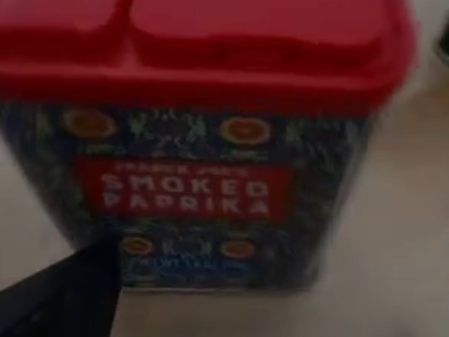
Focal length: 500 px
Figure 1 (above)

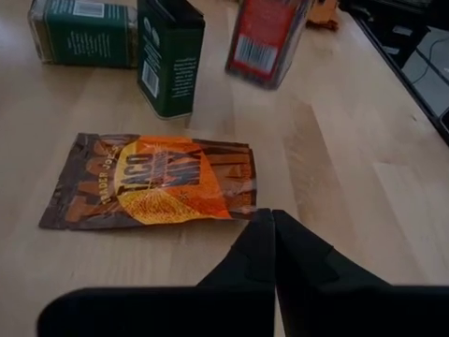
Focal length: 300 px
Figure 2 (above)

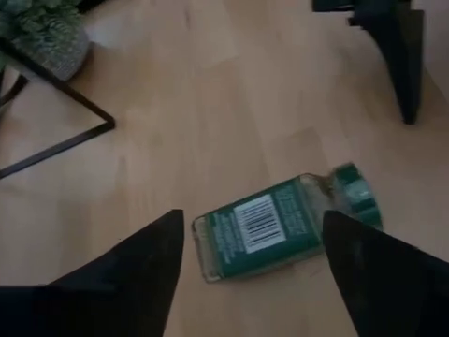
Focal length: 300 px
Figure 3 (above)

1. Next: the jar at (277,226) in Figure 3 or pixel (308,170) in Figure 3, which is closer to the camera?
the jar at (277,226) in Figure 3
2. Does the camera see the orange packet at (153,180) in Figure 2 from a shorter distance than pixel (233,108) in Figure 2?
yes
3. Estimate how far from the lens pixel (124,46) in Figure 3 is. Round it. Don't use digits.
fourteen inches
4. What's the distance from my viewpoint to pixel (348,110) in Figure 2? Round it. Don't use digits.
thirteen inches
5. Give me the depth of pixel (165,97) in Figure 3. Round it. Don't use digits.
twelve inches
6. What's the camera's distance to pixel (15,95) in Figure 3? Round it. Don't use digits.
sixteen inches
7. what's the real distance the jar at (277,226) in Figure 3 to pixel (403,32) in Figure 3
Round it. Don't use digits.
five inches
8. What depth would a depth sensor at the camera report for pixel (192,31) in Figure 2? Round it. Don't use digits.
eight inches
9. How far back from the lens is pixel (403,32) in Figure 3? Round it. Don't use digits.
seven inches
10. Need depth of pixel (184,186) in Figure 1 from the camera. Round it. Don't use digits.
three inches
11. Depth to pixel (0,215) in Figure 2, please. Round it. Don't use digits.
seven inches
